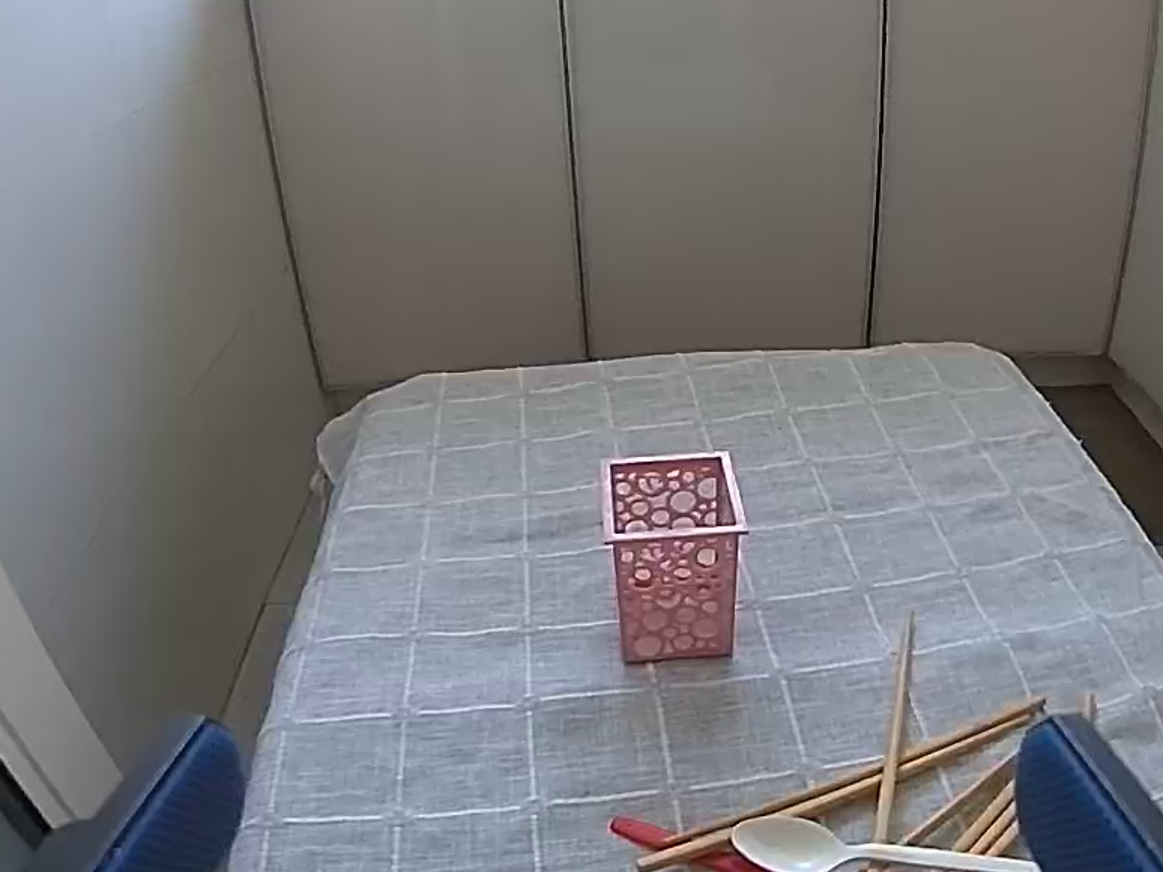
- To drag the chopstick at (896, 726) across to the pink basket at (687, 591), does it go up or down in the image?
= up
- Seen from the wrist camera, is moving the chopstick at (896, 726) toward the pink basket at (687, 591) a move to the right or to the left?
= left
- Is the pink basket at (687, 591) narrow enough for the fingers, given they open to 30 mm? True or false?
= False
